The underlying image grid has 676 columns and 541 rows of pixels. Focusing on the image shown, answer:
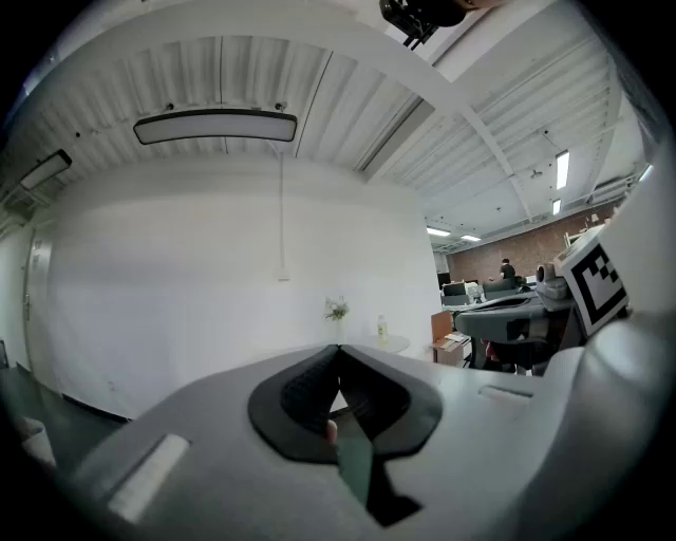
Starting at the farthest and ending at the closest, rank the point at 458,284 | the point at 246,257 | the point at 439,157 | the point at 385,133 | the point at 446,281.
1. the point at 446,281
2. the point at 458,284
3. the point at 439,157
4. the point at 385,133
5. the point at 246,257

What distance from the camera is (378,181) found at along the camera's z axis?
1809 millimetres

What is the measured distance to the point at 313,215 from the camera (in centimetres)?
138.7

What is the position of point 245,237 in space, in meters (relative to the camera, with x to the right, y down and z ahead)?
(-0.738, -0.255, 1.135)

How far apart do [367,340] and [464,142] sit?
2293mm

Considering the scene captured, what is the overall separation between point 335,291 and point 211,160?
5.597 ft

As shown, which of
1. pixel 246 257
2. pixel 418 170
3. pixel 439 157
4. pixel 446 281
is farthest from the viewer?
pixel 446 281

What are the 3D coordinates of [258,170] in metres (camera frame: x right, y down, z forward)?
(-0.756, -0.924, 1.251)

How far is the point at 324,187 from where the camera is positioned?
148.6 centimetres

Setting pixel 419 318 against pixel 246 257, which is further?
pixel 419 318

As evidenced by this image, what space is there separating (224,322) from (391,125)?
2.189 metres

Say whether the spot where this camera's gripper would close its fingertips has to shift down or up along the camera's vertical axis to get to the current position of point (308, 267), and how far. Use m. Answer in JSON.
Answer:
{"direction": "up", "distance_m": 0.068}

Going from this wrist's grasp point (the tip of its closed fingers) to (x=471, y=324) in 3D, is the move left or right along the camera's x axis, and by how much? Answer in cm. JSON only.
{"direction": "right", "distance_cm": 12.6}

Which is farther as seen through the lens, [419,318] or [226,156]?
[419,318]

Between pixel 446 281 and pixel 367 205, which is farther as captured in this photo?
pixel 446 281

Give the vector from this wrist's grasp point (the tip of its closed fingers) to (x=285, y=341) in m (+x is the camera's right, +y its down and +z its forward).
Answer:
(-0.421, 0.503, 1.020)

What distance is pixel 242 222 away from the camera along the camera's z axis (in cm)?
114.0

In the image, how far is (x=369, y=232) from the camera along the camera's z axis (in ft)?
5.226

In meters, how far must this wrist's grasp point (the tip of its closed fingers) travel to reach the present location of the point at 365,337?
1.267

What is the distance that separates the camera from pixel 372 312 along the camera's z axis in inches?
57.45

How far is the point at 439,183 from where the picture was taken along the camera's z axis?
6.597 feet

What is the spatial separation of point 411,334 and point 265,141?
8.104 ft

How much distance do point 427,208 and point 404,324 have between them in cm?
241.4

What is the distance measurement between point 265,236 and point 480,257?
6589 millimetres

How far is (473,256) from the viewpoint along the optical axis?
482.2 centimetres

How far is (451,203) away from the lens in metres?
2.591

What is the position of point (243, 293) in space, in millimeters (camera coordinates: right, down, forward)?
(-711, 175, 1071)
